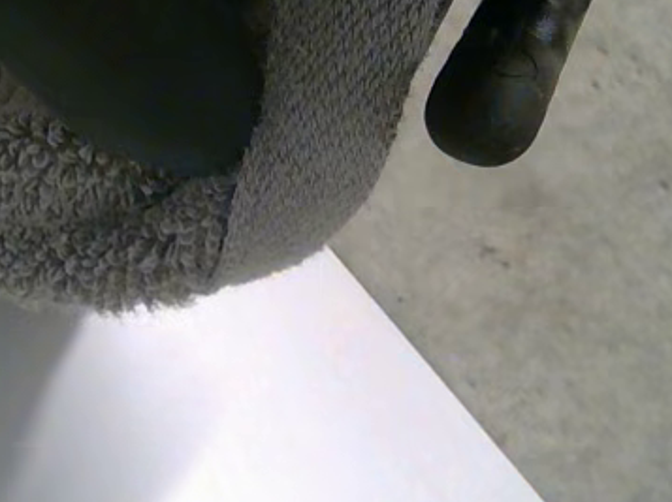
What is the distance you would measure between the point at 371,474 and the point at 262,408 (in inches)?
3.57

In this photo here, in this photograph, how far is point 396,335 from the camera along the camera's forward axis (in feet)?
2.21

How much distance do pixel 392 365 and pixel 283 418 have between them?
0.675ft

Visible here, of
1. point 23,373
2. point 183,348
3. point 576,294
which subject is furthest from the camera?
point 576,294

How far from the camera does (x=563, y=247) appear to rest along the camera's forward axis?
64.9 cm

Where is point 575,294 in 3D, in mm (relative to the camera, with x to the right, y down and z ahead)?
(197, 34, 655)

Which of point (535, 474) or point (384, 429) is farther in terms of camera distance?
point (535, 474)

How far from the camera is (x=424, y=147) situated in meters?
0.66

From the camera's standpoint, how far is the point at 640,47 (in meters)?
0.60

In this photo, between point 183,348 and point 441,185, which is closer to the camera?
point 183,348

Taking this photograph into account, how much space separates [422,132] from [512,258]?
132mm

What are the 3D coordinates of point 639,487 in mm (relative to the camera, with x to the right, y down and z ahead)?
(250, 195, 676)

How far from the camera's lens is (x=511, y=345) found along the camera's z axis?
0.68 meters

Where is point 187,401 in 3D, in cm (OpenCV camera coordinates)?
(-7.2, 7.2, 35.8)

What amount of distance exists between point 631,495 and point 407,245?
277 mm

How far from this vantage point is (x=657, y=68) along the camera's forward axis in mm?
604

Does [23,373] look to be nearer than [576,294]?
Yes

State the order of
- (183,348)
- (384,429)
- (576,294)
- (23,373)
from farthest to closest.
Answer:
1. (576,294)
2. (384,429)
3. (183,348)
4. (23,373)

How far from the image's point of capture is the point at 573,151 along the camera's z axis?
0.63 m

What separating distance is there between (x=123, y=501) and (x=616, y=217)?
0.48 m

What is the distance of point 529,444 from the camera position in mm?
689

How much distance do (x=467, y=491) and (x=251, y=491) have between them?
0.25 m

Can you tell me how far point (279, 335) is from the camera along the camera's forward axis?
1.595 ft
